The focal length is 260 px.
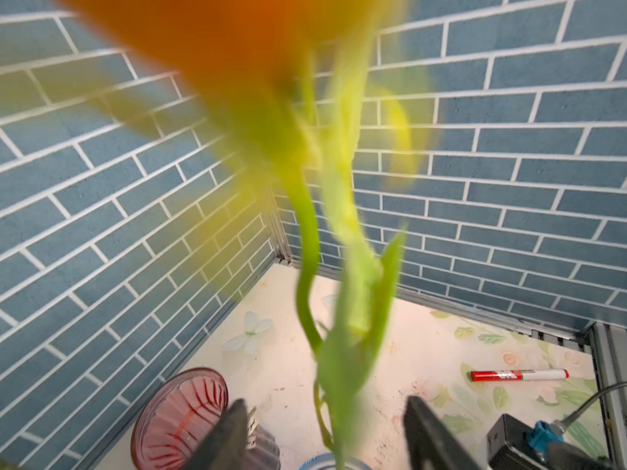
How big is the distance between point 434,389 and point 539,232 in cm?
30.8

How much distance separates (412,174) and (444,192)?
0.216ft

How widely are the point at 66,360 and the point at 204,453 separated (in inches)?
20.49

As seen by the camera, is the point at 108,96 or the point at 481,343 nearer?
the point at 108,96

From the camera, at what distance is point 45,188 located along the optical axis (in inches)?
15.09

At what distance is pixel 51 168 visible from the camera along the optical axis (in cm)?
38.7

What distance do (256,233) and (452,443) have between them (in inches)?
27.74

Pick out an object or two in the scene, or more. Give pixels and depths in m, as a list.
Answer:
- red-and-white marker pen (518, 375): 0.410 m
- pink vase (181, 416): 0.284 m

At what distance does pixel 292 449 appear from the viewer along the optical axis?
40.5 cm

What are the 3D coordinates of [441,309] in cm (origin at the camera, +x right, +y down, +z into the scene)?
(28.1, 15.4, 55.2)

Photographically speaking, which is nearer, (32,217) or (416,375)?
(32,217)

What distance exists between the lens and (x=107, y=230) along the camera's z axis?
17.71 inches

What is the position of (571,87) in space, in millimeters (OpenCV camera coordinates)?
(321, -170, 327)

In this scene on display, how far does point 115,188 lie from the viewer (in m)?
0.454

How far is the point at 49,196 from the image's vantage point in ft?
1.273

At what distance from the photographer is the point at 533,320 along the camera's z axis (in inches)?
20.57

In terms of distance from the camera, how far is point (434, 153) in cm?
45.3
